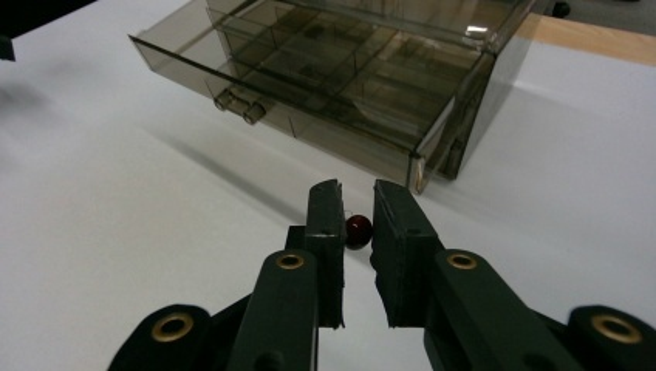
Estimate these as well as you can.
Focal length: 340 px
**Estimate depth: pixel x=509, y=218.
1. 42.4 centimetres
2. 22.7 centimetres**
2. 22.7 centimetres

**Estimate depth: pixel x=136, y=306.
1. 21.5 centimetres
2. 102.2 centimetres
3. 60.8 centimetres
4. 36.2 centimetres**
1. 21.5 centimetres

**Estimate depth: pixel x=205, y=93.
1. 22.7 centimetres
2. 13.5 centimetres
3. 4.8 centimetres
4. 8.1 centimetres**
1. 22.7 centimetres

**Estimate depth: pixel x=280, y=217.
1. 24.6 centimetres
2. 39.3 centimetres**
1. 24.6 centimetres

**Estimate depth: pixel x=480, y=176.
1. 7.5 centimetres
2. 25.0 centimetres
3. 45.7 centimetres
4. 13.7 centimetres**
2. 25.0 centimetres

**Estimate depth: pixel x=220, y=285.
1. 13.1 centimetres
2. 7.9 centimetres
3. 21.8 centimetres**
3. 21.8 centimetres

